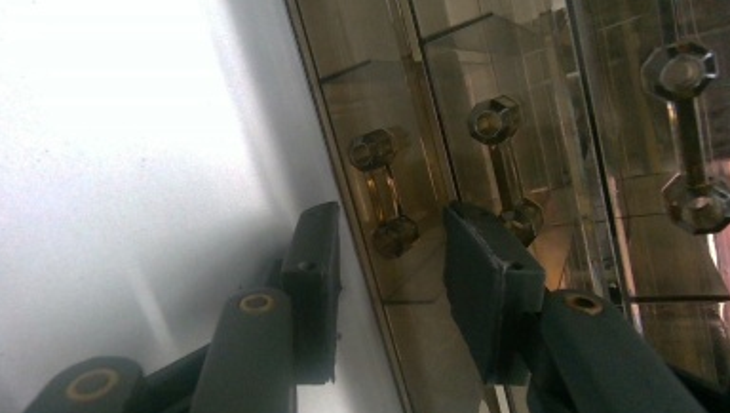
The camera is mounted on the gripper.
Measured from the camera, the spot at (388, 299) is 4 inches away.
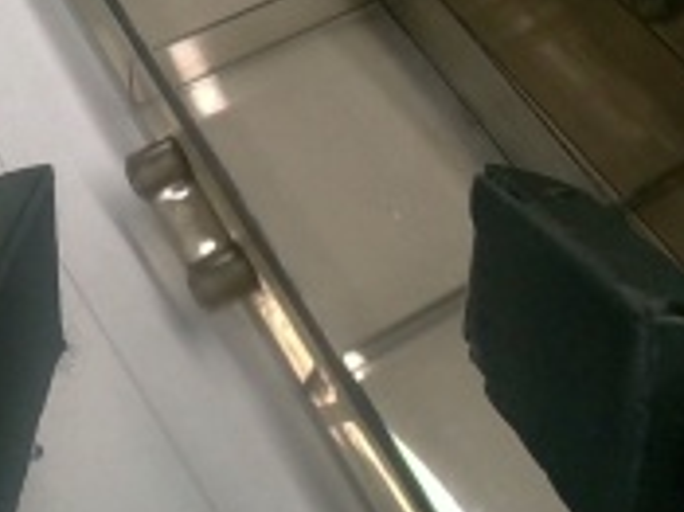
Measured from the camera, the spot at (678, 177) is 8 inches away.
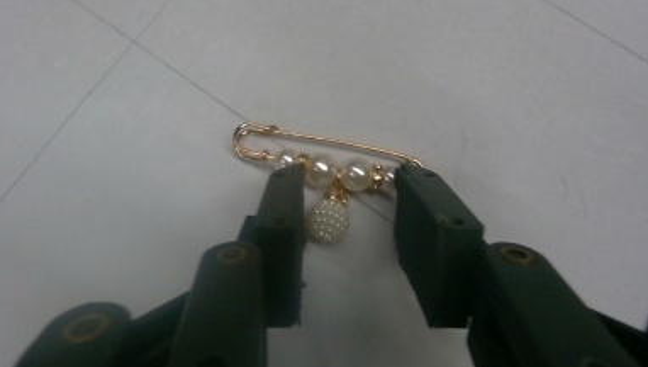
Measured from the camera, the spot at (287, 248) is 3 inches away.
